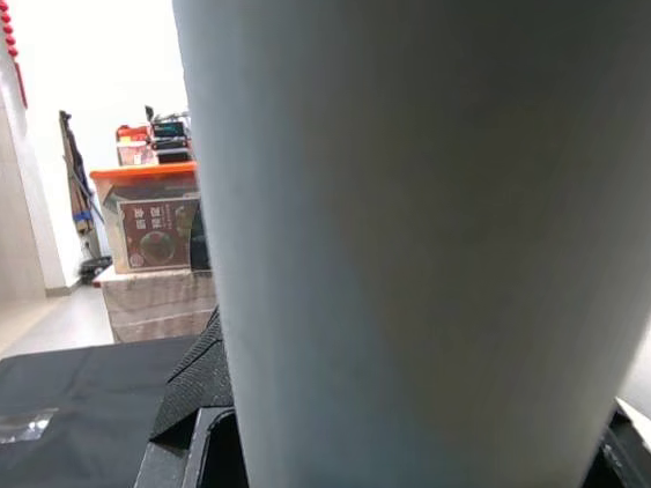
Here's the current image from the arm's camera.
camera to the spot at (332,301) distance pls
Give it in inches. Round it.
I'd say 2 inches.
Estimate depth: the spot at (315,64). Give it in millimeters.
Maybe 36 millimeters.
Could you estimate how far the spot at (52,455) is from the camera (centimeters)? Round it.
Around 52 centimeters.
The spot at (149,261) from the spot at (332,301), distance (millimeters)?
About 1228 millimeters.
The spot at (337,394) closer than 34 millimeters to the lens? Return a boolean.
False
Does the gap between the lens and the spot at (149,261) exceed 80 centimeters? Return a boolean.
True
